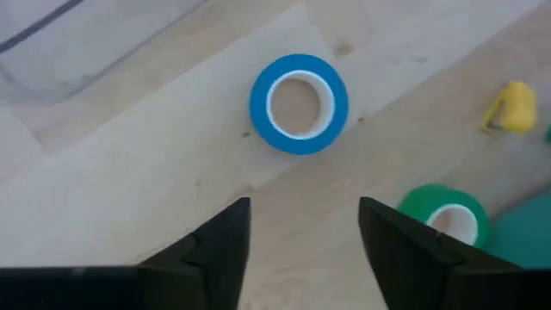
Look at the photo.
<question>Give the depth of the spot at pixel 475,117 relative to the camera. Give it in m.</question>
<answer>0.217 m, roughly.</answer>
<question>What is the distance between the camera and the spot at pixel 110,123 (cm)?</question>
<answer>Estimated at 17.9 cm.</answer>
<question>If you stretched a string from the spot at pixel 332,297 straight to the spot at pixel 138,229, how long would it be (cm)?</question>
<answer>It's about 15.5 cm.</answer>
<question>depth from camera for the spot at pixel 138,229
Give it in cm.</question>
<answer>19.0 cm or so.</answer>
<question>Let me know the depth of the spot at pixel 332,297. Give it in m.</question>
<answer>The depth is 0.220 m.</answer>
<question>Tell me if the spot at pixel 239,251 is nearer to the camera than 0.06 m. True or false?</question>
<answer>false</answer>
